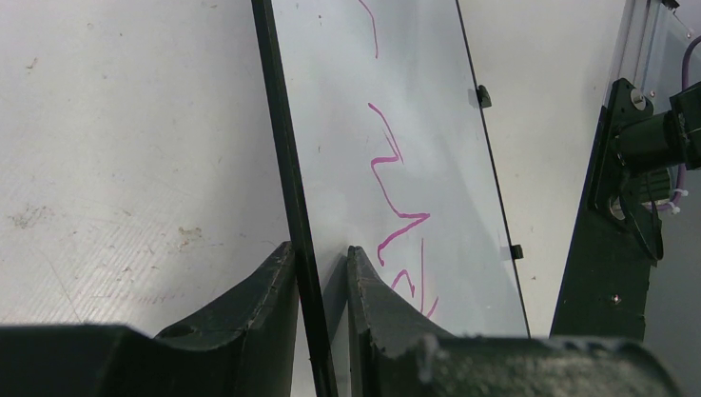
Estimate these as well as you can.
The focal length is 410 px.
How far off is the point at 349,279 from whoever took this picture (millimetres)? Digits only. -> 113
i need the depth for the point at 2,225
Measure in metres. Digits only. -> 0.241
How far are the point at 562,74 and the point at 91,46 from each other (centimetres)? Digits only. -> 49.1
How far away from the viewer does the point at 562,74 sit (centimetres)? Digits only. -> 50.3
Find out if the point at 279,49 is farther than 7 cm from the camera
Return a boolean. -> True
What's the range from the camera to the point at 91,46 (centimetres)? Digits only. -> 28.2
